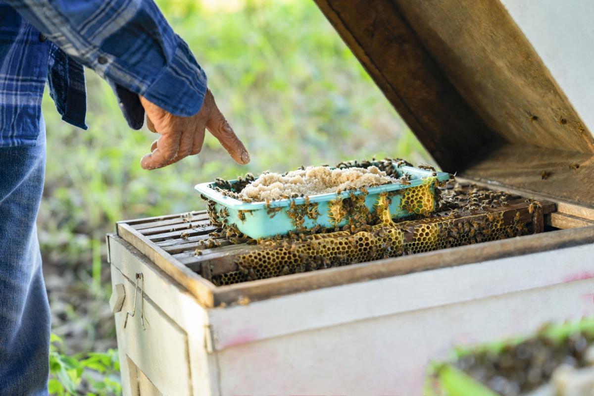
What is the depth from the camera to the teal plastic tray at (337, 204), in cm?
186.7
